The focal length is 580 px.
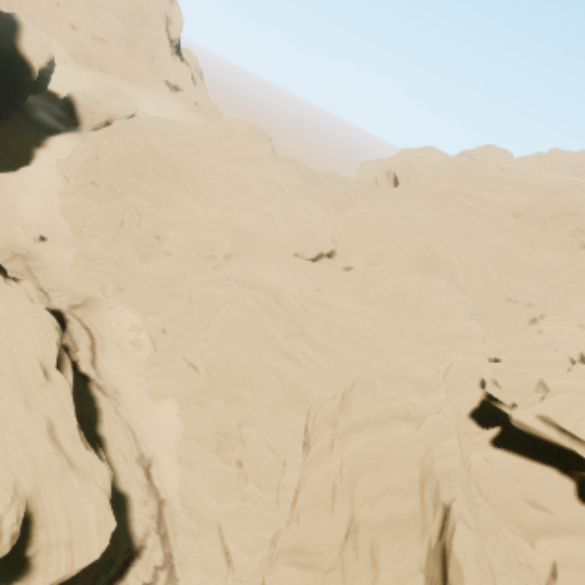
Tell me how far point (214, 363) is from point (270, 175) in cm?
2200

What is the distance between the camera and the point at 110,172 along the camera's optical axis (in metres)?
54.1

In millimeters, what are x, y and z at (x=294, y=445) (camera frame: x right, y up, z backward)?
(-144, -8126, -34149)

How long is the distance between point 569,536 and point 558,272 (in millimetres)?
35329

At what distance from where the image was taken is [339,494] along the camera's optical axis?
56.5 ft

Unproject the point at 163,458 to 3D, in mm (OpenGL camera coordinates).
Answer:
(-7702, -9310, -35024)

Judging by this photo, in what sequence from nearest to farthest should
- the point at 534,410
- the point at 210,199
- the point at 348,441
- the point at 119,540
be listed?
the point at 534,410 < the point at 348,441 < the point at 119,540 < the point at 210,199

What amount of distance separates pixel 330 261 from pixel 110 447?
21.9 m

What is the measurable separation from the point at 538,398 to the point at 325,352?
887 inches

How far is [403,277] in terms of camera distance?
1600 inches

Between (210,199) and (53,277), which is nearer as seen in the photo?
(53,277)

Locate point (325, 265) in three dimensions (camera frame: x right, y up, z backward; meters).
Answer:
(2.36, 2.48, -47.00)

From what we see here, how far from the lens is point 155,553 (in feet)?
98.1

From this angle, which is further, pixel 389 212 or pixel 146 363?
pixel 389 212

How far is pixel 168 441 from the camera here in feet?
118

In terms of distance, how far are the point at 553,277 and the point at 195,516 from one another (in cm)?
3115

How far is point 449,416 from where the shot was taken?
53.0ft

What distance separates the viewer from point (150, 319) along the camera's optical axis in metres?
45.1

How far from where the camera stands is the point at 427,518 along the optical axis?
1470cm

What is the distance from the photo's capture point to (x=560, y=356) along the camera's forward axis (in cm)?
1742

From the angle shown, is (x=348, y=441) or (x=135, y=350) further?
(x=135, y=350)

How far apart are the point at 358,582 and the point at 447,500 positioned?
3.27 m

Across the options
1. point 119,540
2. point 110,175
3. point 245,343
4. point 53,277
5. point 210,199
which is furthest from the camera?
point 110,175
